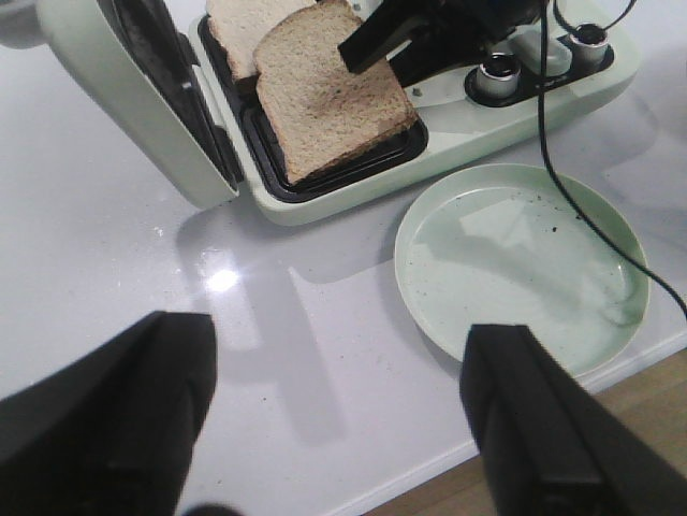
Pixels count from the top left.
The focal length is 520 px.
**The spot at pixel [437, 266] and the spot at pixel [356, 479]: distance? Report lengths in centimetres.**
Roughly 16.6 cm.

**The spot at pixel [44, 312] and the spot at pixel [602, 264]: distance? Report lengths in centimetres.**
Roughly 44.3 cm.

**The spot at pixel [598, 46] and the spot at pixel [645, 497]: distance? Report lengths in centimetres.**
Roughly 43.9 cm.

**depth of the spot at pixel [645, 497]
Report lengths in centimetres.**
It's roughly 6.6 cm from the lens.

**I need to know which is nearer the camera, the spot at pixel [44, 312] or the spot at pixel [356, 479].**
The nearer one is the spot at pixel [356, 479].

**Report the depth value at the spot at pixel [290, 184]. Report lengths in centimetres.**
The depth is 40.5 cm.

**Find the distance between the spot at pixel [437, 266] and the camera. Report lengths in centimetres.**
Roughly 41.7 cm.

